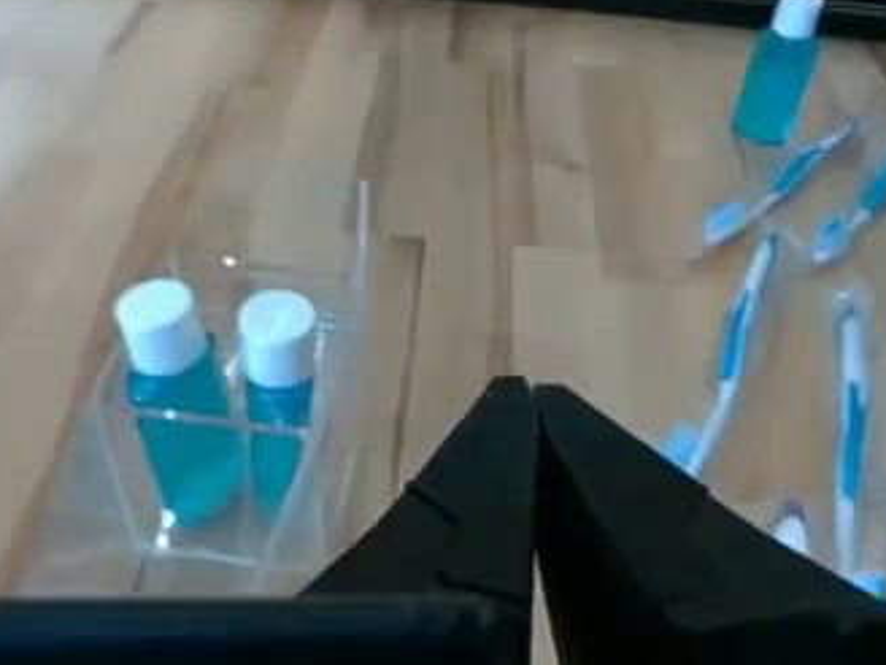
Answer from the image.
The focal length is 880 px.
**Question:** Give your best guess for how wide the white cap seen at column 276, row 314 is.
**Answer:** Best guess: 2.1 cm.

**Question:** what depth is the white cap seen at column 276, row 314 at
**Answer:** Its depth is about 26.0 cm.

